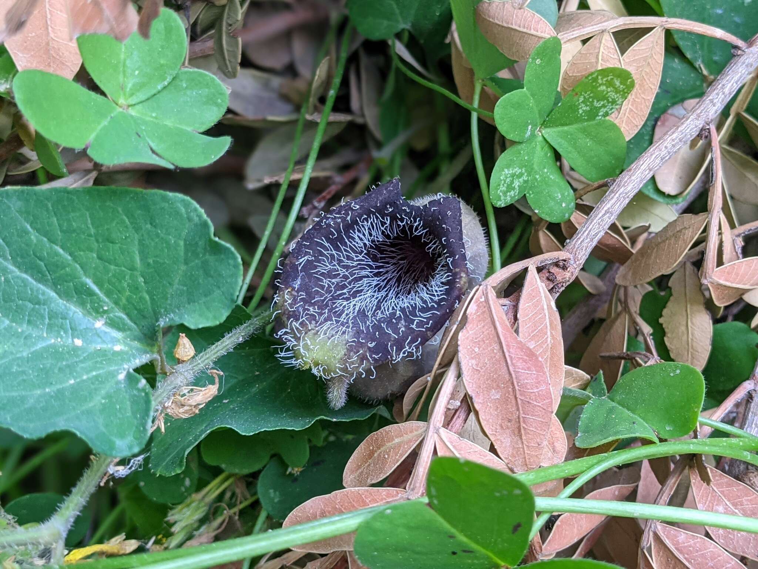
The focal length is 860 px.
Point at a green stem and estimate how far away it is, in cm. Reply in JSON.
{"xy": [287, 172], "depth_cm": 17.3}
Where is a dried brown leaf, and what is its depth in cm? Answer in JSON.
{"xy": [506, 383], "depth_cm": 12.4}
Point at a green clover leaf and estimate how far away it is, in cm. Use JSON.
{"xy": [133, 102], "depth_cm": 12.9}
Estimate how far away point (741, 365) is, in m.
0.152
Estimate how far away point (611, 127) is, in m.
0.141
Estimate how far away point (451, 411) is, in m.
0.130
